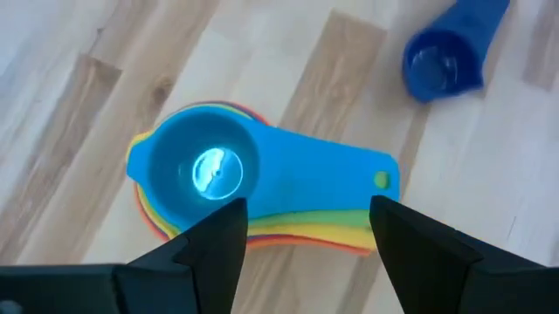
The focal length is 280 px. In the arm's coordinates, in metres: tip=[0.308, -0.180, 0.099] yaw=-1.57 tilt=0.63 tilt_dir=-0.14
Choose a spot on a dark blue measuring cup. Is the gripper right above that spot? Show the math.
Dark blue measuring cup: at (445, 52)
Spot straight below the gripper: (295, 215)
Error right in the image ≈ 0.123 m
Error up in the image ≈ 0.126 m
Image right, in the arm's axes = (cos(yaw), sin(yaw)) = (cos(-1.57), sin(-1.57)) = (0.001, -1.000)
Image up, in the arm's axes = (-sin(yaw), cos(yaw)) = (1.000, 0.001)
Move = error right × image right + error up × image up = 0.123 × (0.001, -1.000) + 0.126 × (1.000, 0.001) = (0.126, -0.123) m
Goal = tip + move = (0.308, -0.180) + (0.126, -0.123) = (0.434, -0.303) m
Length of the move = √(0.126² + (-0.123)²) = 0.176 m
Lined up (within 0.02 m)? 0.176 ≥ 0.02, so no
